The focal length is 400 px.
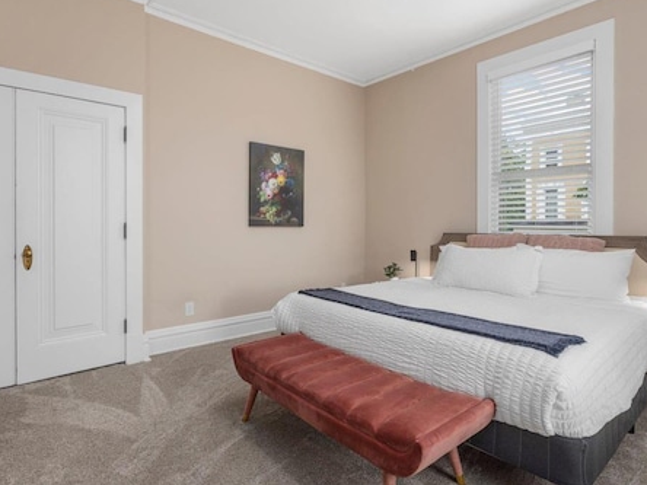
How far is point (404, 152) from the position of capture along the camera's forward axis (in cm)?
463

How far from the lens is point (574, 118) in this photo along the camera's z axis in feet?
10.9

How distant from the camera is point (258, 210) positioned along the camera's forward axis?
13.4ft

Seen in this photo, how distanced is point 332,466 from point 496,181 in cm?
302

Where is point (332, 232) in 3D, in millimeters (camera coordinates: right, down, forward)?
(107, -131, 4819)

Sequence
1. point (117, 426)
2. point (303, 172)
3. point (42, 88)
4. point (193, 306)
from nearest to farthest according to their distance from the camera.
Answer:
point (117, 426) → point (42, 88) → point (193, 306) → point (303, 172)

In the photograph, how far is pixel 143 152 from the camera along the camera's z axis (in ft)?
10.7

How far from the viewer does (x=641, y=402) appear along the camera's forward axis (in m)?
2.10

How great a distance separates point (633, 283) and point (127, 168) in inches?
153

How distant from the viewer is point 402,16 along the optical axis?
3477 millimetres

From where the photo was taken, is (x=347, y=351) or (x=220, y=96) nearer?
(x=347, y=351)

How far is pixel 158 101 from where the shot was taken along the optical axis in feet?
11.0

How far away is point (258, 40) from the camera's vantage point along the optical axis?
154 inches

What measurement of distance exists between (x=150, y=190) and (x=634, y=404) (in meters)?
3.48

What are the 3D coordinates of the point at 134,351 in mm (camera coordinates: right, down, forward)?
(-1517, 871, 3197)

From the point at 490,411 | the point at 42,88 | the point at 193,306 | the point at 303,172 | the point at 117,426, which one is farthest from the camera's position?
the point at 303,172

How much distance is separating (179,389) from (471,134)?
343 centimetres

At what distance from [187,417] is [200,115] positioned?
2.57 meters

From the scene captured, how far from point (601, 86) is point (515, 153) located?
31.6 inches

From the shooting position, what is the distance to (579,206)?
336 cm

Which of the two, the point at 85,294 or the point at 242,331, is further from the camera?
the point at 242,331

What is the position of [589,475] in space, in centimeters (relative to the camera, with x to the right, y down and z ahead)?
(94, 83, 148)
